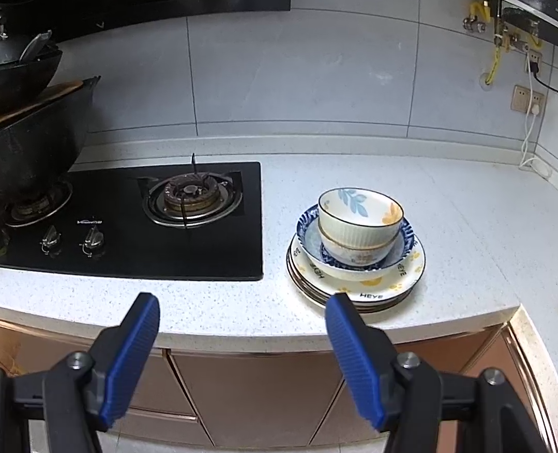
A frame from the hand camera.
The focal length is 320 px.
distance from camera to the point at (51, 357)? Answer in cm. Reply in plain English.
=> The point at (51, 357) sits 45.5 centimetres from the camera.
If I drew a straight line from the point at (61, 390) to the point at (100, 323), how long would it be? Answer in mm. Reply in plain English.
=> From the point at (61, 390) to the point at (100, 323) it is 388 millimetres.
